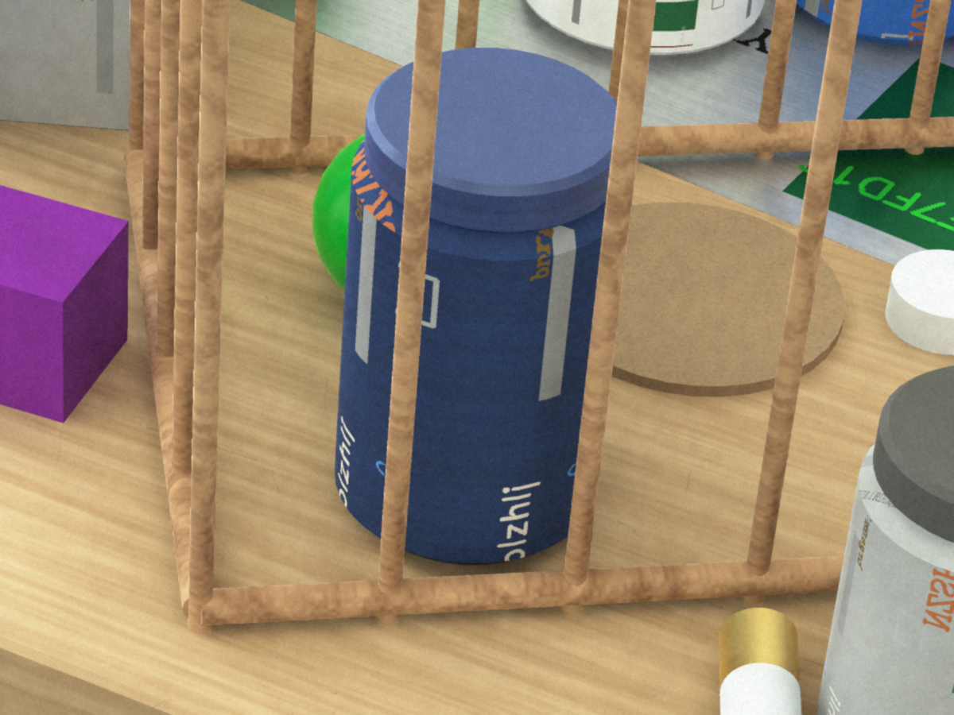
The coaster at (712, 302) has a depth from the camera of 103.2 centimetres.
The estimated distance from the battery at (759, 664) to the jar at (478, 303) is 11.9 centimetres.
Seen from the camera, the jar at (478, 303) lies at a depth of 87.2 centimetres.
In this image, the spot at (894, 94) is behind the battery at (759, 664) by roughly 25.8 centimetres.
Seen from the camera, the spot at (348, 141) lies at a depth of 107.5 centimetres.
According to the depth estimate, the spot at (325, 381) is 99.5 centimetres from the camera.
